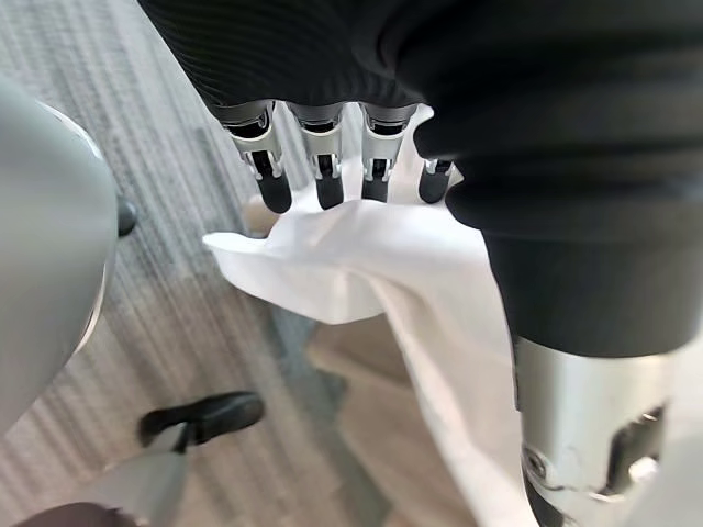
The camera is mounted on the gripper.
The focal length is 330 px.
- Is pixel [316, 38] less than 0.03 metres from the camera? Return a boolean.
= False
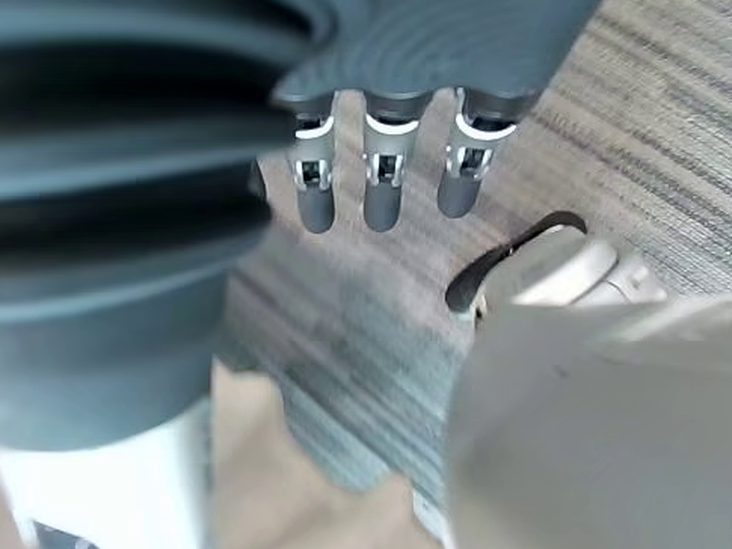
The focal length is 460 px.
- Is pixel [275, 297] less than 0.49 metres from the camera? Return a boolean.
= False
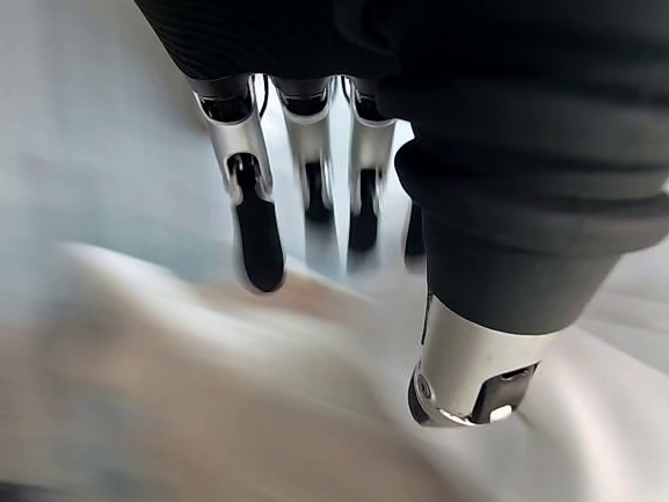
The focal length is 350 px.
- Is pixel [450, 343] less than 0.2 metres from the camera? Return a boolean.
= True
